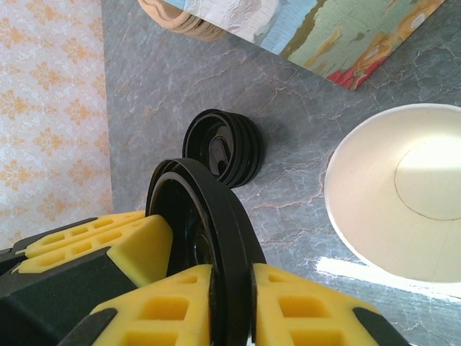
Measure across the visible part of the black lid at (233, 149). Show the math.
Physical size ≈ 9.6 cm
Endpoints: (192, 121), (259, 167)
Size in the image = sqrt((259 - 192)^2 + (167 - 121)^2) = 81 px
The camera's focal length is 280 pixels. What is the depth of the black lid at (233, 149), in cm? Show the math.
Distance = focal length * physical size / size in the image = 280 * 9.6 / 81 = 33.2 cm
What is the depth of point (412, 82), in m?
0.23
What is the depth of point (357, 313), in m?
0.06
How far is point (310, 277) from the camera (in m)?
0.30
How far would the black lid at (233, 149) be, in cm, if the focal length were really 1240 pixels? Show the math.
Distance = focal length * physical size / size in the image = 1240 * 9.6 / 81 = 147.0 cm
